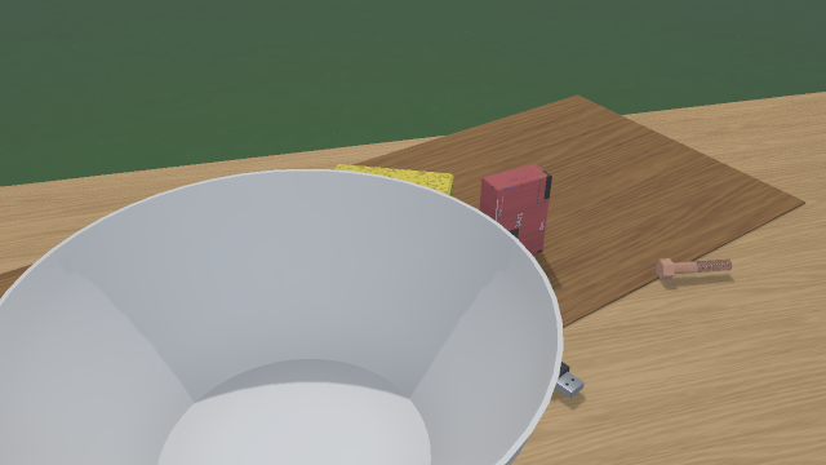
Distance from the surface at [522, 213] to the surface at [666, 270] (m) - 0.104 m
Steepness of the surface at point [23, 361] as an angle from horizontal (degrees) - 68°
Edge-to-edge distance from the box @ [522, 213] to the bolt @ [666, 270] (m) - 0.078 m
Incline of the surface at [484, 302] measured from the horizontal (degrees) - 63°
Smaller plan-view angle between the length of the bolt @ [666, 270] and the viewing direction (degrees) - 82°
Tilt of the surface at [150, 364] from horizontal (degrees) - 57°
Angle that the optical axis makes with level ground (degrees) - 34°
